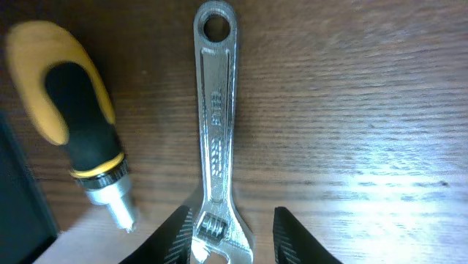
- Distance from the jaw tips to the screwdriver at (57, 81) along the approach axis? In meters, please.
- Approx. 0.020 metres.
- Distance from the jaw tips to the wrench at (223, 237) along the approach axis? In meters, please.
- Approx. 0.028 metres.
- Need the vertical delta between the gripper's pointing axis and the screwdriver at (57, 81) in tool coordinates. In meters, please.
- 0.050 metres up.
- quick check: the screwdriver at (57, 81) left or right of the tool tip
- Left.
- what's the side-to-side gap from the fingers to the wrench at (223, 237)
In meters, please.
- 0.005 metres left.
